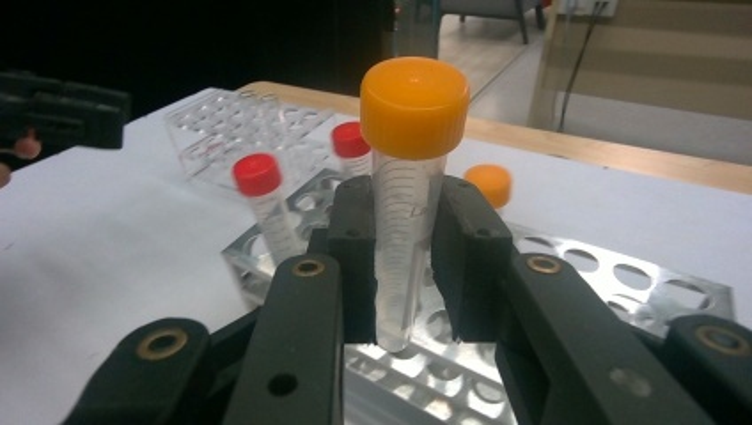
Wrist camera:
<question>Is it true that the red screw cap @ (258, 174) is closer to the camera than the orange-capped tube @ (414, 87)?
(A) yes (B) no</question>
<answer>(B)</answer>
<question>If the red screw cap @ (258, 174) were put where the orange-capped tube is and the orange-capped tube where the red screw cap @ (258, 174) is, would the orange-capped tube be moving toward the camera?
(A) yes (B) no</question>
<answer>(B)</answer>
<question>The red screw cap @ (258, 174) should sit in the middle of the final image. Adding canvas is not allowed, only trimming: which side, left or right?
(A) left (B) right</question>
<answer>(B)</answer>
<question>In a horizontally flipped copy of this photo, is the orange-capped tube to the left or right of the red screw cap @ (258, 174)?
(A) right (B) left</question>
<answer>(B)</answer>
